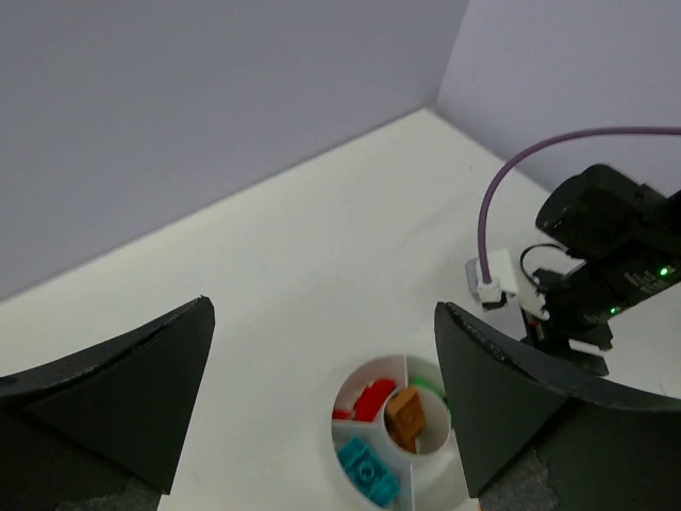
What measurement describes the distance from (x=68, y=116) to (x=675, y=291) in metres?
0.874

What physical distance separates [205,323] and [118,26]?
39.4 centimetres

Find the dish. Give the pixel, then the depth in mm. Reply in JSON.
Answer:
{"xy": [405, 371], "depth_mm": 419}

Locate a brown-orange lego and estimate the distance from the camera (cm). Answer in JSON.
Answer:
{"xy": [405, 415], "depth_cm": 37.5}

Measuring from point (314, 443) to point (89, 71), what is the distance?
44.7 centimetres

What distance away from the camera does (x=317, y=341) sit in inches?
20.73

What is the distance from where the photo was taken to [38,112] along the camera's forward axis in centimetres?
40.1

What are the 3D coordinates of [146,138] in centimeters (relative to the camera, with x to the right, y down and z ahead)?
(-23.2, -14.3, 49.8)

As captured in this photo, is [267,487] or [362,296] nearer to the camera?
[267,487]

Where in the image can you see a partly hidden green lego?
(425, 382)

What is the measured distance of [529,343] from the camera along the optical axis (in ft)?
1.320

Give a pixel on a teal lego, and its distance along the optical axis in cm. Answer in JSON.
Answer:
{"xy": [367, 470], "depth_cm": 38.4}

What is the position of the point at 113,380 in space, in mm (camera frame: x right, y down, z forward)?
(-47, 25, 85)

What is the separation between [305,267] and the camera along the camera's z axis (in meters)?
0.595

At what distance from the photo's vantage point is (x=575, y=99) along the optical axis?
705 millimetres

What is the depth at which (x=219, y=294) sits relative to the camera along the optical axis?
54.9cm

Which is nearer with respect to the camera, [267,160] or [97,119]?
[97,119]

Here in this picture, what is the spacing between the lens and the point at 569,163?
2.494 feet

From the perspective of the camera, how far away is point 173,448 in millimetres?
117

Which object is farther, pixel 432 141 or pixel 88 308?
pixel 432 141

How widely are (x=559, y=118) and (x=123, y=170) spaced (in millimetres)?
711
